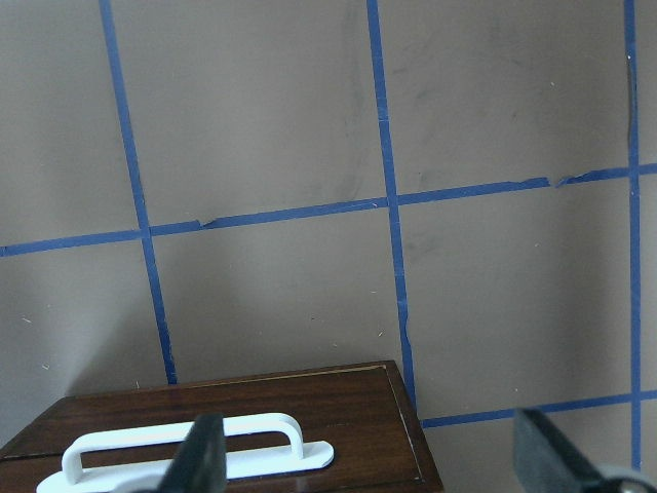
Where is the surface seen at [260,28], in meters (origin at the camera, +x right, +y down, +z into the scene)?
(-0.068, -0.197, 0.434)

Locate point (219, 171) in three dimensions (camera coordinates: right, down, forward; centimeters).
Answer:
(-11.0, -6.9, 45.5)

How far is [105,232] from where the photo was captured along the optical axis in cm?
46.3

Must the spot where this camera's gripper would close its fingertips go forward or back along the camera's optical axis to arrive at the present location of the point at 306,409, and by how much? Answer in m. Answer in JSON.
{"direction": "forward", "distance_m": 0.245}

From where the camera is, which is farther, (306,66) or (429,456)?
(306,66)

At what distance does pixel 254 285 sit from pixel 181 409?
0.431 ft

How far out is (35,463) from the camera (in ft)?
1.224

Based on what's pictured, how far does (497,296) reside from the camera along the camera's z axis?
1.576 feet

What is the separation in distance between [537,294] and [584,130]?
0.165m

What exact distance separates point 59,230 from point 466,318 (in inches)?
16.27

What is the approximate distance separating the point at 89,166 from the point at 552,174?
1.462 feet

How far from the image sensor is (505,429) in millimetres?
505

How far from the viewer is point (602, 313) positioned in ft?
1.593

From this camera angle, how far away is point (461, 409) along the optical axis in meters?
0.500

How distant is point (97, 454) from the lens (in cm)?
37.3

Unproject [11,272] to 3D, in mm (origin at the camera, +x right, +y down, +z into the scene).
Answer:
(-319, 29, 467)

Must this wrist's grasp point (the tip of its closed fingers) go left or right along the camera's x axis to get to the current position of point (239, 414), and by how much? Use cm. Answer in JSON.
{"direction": "left", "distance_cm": 9.3}

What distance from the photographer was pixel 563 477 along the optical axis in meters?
0.112

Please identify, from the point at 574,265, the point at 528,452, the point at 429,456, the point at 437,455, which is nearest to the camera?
the point at 528,452

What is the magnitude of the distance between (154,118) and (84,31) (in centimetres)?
9.8

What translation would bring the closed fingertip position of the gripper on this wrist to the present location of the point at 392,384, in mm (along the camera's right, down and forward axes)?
(42, 69, 274)

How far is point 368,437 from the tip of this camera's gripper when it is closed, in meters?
0.213

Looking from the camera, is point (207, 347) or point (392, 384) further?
point (207, 347)

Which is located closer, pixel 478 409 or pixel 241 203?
pixel 241 203

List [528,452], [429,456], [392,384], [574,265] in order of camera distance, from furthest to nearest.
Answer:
1. [574,265]
2. [392,384]
3. [429,456]
4. [528,452]

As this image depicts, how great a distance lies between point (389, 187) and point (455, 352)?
0.604 feet

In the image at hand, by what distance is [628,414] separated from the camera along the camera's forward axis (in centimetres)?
50.5
